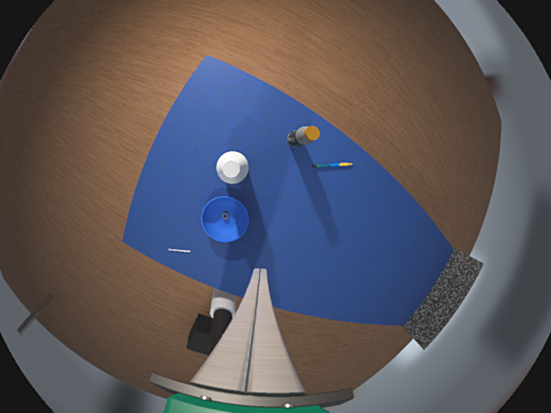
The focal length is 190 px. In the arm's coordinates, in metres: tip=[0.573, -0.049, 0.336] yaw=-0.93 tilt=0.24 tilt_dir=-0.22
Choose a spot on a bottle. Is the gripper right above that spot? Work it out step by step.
Bottle: pixel (232, 167)
Spot straight below the gripper: (245, 192)
Offset right in the image ≈ -0.026 m
Offset up in the image ≈ 0.072 m
Image right, in the arm's axes = (cos(yaw), sin(yaw)) = (cos(-0.93), sin(-0.93)) = (0.598, -0.802)
Image up, in the arm's axes = (-sin(yaw), cos(yaw)) = (0.802, 0.598)
Move = offset right × image right + offset up × image up = -0.026 × (0.598, -0.802) + 0.072 × (0.802, 0.598) = (0.042, 0.064) m
Goal = tip + move = (0.573, -0.049) + (0.042, 0.064) = (0.615, 0.015) m
Distance to move = √(0.042² + 0.064²) = 0.077 m
Lined up (within 0.02 m)? 0.077 ≥ 0.02, so no
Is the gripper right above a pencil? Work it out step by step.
Pencil: pixel (331, 165)
Spot straight below the gripper: (245, 192)
Offset right in the image ≈ 0.242 m
Offset up in the image ≈ 0.077 m
Image right, in the arm's axes = (cos(yaw), sin(yaw)) = (cos(-0.93), sin(-0.93)) = (0.598, -0.802)
Image up, in the arm's axes = (-sin(yaw), cos(yaw)) = (0.802, 0.598)
Move = offset right × image right + offset up × image up = 0.242 × (0.598, -0.802) + 0.077 × (0.802, 0.598) = (0.206, -0.148) m
Goal = tip + move = (0.573, -0.049) + (0.206, -0.148) = (0.779, -0.197) m
Distance to move = √(0.206² + (-0.148)²) = 0.254 m
Lined up (within 0.02 m)? 0.254 ≥ 0.02, so no
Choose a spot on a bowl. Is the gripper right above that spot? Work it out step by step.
Bowl: pixel (222, 224)
Spot straight below the gripper: (245, 192)
Offset right in the image ≈ -0.066 m
Offset up in the image ≈ -0.089 m
Image right, in the arm's axes = (cos(yaw), sin(yaw)) = (cos(-0.93), sin(-0.93)) = (0.598, -0.802)
Image up, in the arm's axes = (-sin(yaw), cos(yaw)) = (0.802, 0.598)
Move = offset right × image right + offset up × image up = -0.066 × (0.598, -0.802) + (-0.089) × (0.802, 0.598) = (-0.111, 0.000) m
Goal = tip + move = (0.573, -0.049) + (-0.111, 0.000) = (0.462, -0.049) m
Distance to move = √((-0.111)² + 0.000²) = 0.111 m
Lined up (within 0.02 m)? 0.111 ≥ 0.02, so no
